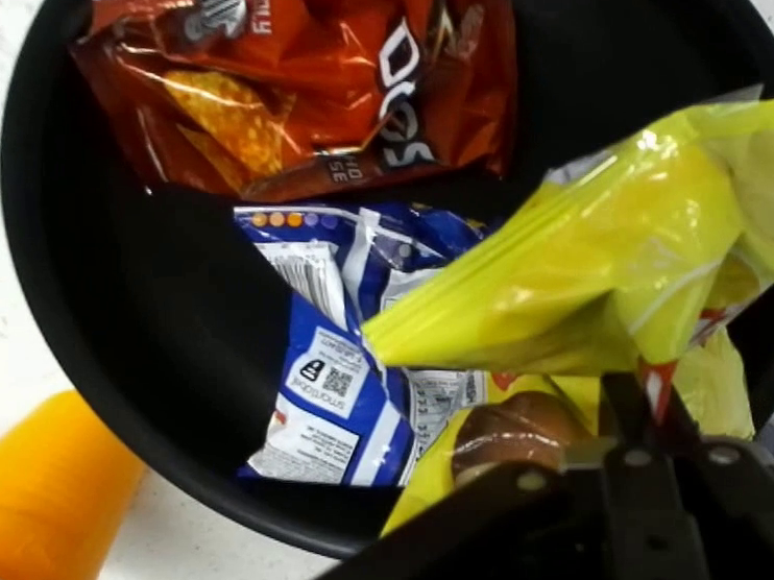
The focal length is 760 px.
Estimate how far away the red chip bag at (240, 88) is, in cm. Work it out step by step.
Real span ≈ 13.4 cm
Endpoints: (92, 88), (515, 88)
Apparent span = 515 - 92 = 423 px
Distance from the camera = focal length * real span / apparent span = 760 * 13.4 / 423 = 24.1 cm
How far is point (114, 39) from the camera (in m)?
0.228
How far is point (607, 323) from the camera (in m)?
0.148
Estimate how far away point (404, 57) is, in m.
0.225
